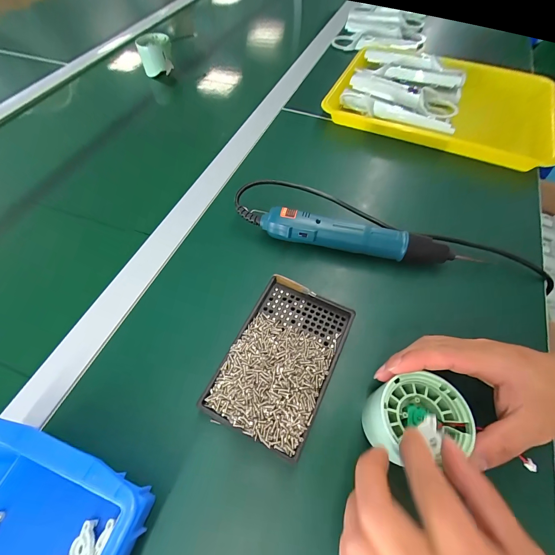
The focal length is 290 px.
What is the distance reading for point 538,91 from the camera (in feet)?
1.460

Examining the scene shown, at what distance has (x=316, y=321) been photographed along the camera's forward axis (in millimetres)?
277

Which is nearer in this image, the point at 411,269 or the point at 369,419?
the point at 369,419

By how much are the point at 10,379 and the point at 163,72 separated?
29.32 inches

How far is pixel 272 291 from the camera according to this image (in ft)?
0.964

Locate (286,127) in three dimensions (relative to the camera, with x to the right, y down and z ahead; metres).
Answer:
(0.015, -0.235, 0.449)

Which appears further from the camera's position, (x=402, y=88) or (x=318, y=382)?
(x=402, y=88)

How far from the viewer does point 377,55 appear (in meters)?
0.482

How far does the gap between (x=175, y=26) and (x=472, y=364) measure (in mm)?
2310

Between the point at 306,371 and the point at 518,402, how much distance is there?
150mm

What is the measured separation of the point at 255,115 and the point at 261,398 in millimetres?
373

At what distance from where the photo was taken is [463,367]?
0.667 ft

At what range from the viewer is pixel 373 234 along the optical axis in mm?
304

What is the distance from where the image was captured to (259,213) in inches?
13.25

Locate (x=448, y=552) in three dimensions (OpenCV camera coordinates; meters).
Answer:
(0.076, 0.123, 0.128)

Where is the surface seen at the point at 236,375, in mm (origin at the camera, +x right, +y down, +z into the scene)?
(-34, 82, 238)

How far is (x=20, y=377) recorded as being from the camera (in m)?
0.648

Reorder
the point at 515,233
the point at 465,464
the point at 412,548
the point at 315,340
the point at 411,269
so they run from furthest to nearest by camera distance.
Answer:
the point at 515,233
the point at 411,269
the point at 315,340
the point at 465,464
the point at 412,548

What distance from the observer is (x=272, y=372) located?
9.33 inches

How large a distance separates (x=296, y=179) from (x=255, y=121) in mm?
137

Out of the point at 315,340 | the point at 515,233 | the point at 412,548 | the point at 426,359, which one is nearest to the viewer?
the point at 412,548

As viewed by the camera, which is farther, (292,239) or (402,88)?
(402,88)

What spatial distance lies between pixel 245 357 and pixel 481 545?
0.174 metres
